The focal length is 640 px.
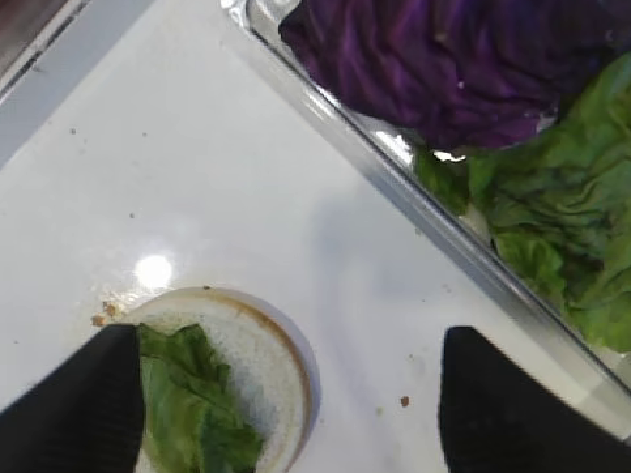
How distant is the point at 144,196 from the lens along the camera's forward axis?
261 mm

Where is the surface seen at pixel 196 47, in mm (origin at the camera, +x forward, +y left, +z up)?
(254, 48, 77)

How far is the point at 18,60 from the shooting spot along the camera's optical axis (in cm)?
23.8

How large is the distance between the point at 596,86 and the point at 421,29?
0.223 feet

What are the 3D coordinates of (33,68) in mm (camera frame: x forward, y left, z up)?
(237, 107, 64)

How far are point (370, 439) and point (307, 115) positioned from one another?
0.442ft

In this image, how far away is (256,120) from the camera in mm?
256

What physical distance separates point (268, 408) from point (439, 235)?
0.096 meters

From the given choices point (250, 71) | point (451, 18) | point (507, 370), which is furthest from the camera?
point (250, 71)

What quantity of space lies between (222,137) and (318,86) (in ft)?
0.144

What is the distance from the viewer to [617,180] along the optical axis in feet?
0.738

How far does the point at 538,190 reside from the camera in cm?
22.5

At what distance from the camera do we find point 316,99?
0.254 metres

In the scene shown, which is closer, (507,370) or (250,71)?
(507,370)

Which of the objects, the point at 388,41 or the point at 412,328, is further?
the point at 412,328

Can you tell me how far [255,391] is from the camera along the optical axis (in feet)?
0.829

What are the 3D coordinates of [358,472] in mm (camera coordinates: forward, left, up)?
(270, -17, -96)

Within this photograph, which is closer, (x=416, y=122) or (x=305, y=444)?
(x=416, y=122)

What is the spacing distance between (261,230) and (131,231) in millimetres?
55

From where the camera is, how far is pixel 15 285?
26.7 cm

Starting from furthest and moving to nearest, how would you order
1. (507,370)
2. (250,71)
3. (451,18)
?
(250,71) → (451,18) → (507,370)

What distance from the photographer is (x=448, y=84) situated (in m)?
0.208

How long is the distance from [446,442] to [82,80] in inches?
8.24
